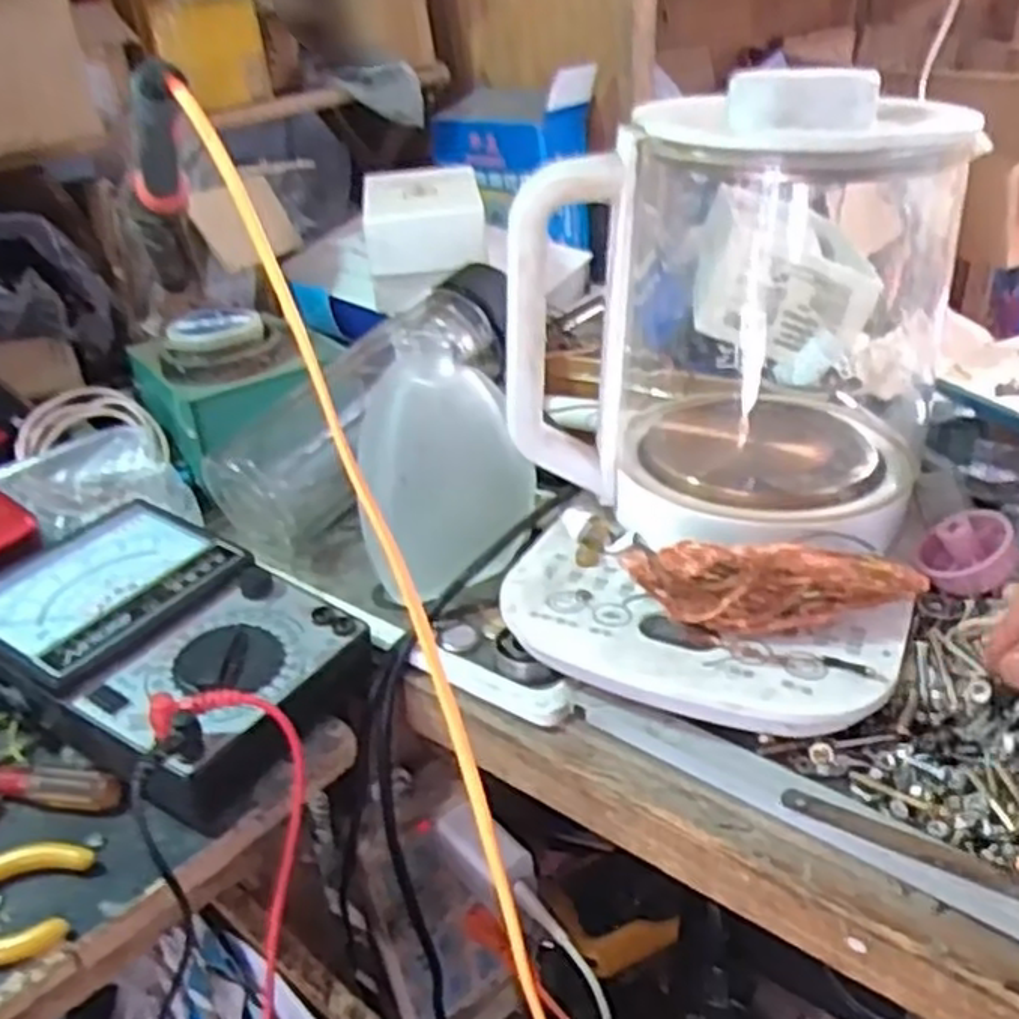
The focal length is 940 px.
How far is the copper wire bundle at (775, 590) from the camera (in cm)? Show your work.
Edge pixels: (630, 578), (929, 584)
Actual span parallel to the image plane ≈ 12.2 cm
Span in pixels = sqrt((929 - 630)^2 + (584 - 578)^2) = 299 px
Distance = focal length * actual span / span in pixels = 940 * 12.2 / 299 = 38.4 cm
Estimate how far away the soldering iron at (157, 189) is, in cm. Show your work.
Edge pixels: (150, 58), (166, 291)
Actual span parallel to the image plane ≈ 12.4 cm
Span in pixels = sqrt((166 - 150)^2 + (291 - 58)^2) = 234 px
Distance = focal length * actual span / span in pixels = 940 * 12.4 / 234 = 49.8 cm
